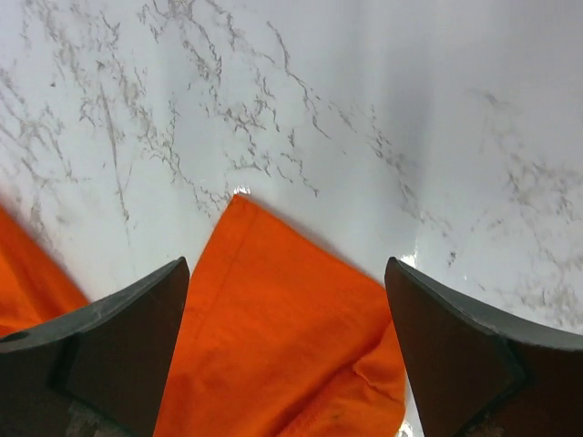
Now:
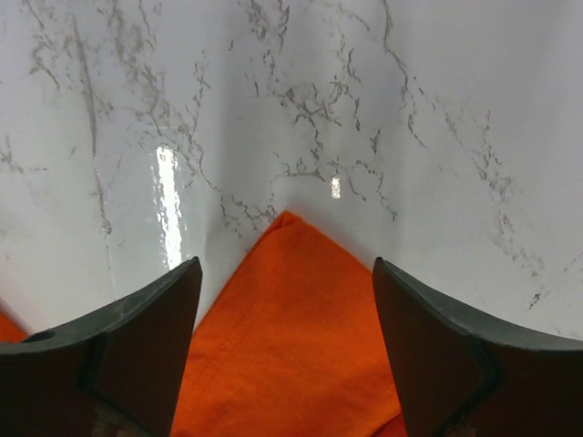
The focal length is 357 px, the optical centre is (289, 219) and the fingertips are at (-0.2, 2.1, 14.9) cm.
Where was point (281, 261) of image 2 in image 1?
[238, 233]
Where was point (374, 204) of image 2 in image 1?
[299, 184]
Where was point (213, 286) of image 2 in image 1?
[194, 253]
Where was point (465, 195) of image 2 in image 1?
[368, 171]
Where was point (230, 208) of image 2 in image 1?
[200, 195]
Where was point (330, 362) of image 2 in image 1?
[286, 316]
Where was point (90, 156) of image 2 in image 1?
[113, 167]
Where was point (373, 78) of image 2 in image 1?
[282, 94]
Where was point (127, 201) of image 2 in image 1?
[137, 196]
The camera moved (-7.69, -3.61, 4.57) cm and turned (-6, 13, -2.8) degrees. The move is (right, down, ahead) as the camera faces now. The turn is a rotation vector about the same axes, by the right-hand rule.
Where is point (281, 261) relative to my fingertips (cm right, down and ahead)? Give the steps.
Match in image 1: (238, 233)
Lens distortion: small
Corrected for the turn = (238, 233) rotated by (6, -13, 2.8) degrees = (151, 190)
Shift in x = 151 − 281 = -130 px
Pixels from centre = 151 − 289 = -138 px
Depth = (focal length × move right − pixels from centre × move ahead) ÷ shift = (357 × (-7.69) − (-138) × 4.57) ÷ (-130) = (-2745.33 − (-630.66)) ÷ (-130) = -2114.67 ÷ (-130) = 16.3 cm
Right of the camera = (x − centre x) × depth ÷ focal length = (281 − 289) × 16.3 ÷ 357 = -0.4 cm
Down from the camera = (y − centre y) × depth ÷ focal length = (261 − 219) × 16.3 ÷ 357 = 1.9 cm
Offset = (right, down, depth) − fingertips = (-0.4, 1.9, 16.3) − (-0.2, 2.1, 14.9) = (-0.2, -0.2, 1.4) cm
Between the fingers? maybe
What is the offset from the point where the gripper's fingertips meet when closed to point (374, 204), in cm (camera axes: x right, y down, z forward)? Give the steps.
Match in image 1: (299, 184)
Lens distortion: small
Corrected for the turn = (299, 184) rotated by (6, -13, 2.8) degrees = (219, 143)
Shift in x = 219 − 374 = -155 px
Pixels from centre = 219 − 289 = -70 px
Depth = (focal length × move right − pixels from centre × move ahead) ÷ shift = (357 × (-7.69) − (-70) × 4.57) ÷ (-155) = (-2745.33 − (-319.9)) ÷ (-155) = -2425.43 ÷ (-155) = 15.6 cm
Right of the camera = (x − centre x) × depth ÷ focal length = (374 − 289) × 15.6 ÷ 357 = 3.7 cm
Down from the camera = (y − centre y) × depth ÷ focal length = (204 − 219) × 15.6 ÷ 357 = -0.7 cm
Offset = (right, down, depth) − fingertips = (3.7, -0.7, 15.6) − (-0.2, 2.1, 14.9) = (3.9, -2.8, 0.7) cm
Between the fingers? no
